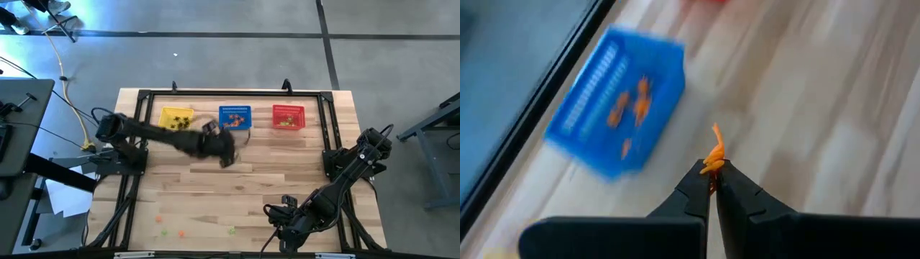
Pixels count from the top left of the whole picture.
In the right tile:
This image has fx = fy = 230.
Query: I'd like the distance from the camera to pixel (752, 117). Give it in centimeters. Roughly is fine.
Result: 25
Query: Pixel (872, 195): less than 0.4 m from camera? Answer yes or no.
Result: Yes
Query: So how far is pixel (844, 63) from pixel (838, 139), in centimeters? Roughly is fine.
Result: 8
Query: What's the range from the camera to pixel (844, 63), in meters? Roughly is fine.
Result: 0.24
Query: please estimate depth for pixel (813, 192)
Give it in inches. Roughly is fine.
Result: 8
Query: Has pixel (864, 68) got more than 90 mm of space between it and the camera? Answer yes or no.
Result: Yes
